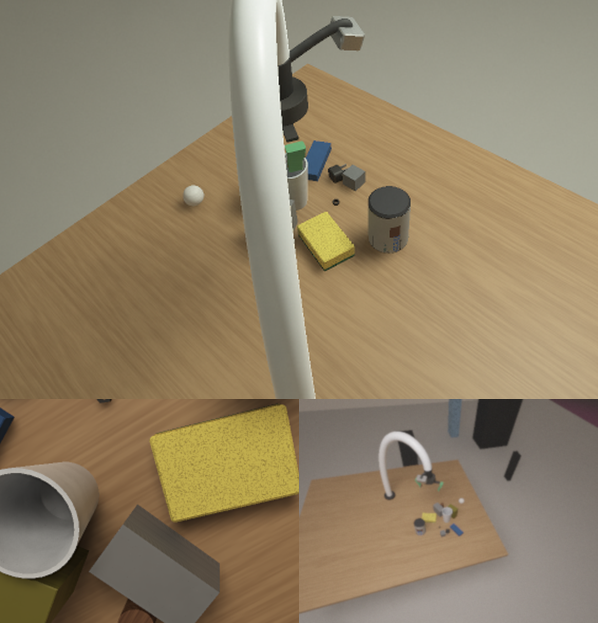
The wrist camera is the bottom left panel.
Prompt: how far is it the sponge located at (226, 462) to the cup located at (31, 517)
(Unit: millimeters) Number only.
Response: 154

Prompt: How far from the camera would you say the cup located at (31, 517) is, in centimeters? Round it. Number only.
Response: 42

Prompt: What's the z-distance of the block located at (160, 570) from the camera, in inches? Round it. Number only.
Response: 15

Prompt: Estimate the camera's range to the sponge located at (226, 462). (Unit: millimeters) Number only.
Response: 389

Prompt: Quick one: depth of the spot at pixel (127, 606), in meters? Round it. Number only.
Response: 0.40

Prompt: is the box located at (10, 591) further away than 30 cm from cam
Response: yep

